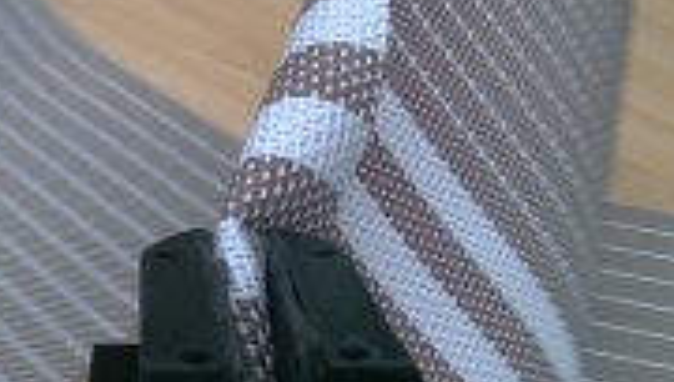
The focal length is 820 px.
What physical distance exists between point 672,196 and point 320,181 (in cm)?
27.9

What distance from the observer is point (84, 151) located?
0.318m

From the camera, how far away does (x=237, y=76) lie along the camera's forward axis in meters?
0.369

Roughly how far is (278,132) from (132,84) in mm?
250

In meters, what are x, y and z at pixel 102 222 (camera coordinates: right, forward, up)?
(-0.087, 0.294, -0.012)

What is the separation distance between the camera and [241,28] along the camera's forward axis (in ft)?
1.292

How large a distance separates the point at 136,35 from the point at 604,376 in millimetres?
243

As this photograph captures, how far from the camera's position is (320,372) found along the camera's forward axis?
7.5 cm

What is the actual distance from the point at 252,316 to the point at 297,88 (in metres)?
0.041

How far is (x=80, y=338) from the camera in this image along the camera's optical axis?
0.848 feet

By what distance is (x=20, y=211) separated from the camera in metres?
0.290

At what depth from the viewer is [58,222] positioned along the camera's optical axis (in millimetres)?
290

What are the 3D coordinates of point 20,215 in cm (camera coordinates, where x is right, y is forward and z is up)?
(-11.8, 28.9, -0.9)

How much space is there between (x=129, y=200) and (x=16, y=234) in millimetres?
45

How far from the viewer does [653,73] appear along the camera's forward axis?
1.381 feet

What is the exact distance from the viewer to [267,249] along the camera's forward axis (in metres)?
0.107

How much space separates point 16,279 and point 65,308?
0.022 meters

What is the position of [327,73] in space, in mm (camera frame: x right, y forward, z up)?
(-2, 124, 17)
